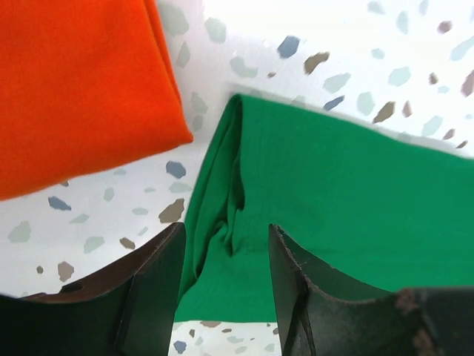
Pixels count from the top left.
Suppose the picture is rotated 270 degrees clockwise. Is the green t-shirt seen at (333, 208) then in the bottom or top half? top
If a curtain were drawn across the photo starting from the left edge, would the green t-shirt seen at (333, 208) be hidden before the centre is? no
